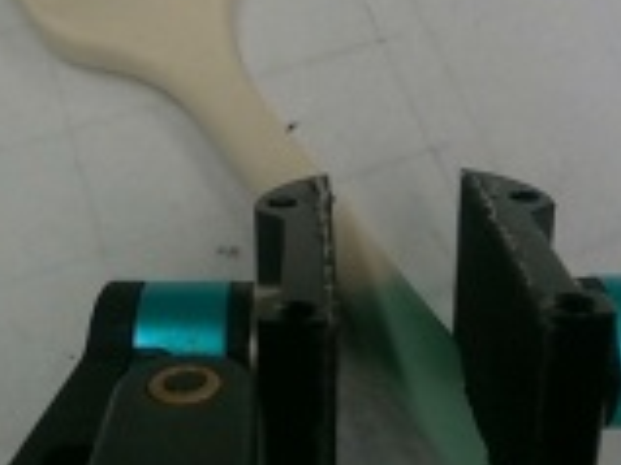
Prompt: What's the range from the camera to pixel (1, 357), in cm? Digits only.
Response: 10.5

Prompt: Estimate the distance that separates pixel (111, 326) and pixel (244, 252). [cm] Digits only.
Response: 4.0

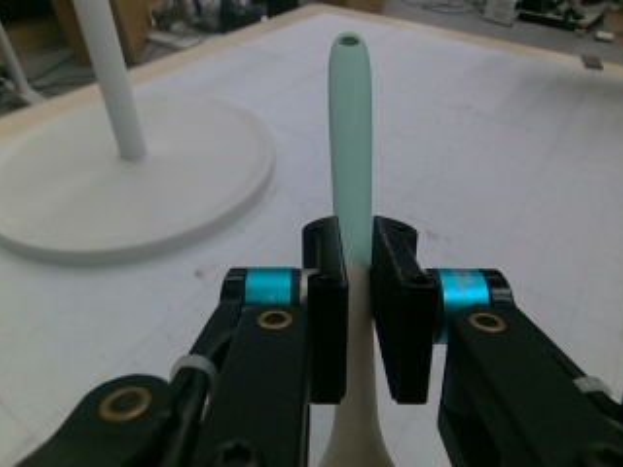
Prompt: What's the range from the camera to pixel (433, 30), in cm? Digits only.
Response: 59.8

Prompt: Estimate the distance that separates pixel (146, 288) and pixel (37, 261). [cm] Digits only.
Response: 7.2

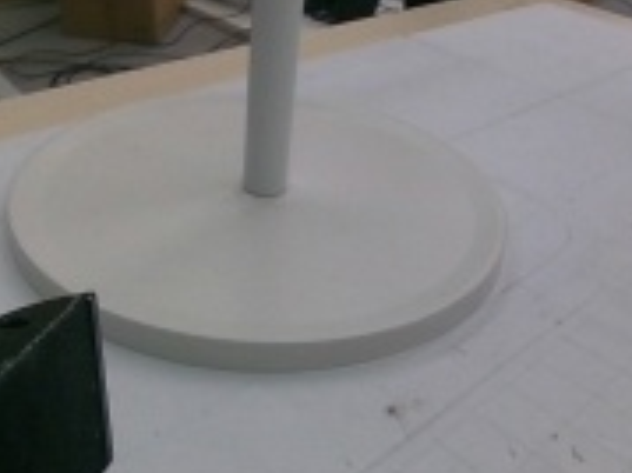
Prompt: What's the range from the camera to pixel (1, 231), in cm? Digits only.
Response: 31.0

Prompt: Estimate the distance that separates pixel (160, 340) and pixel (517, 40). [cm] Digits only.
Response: 43.1

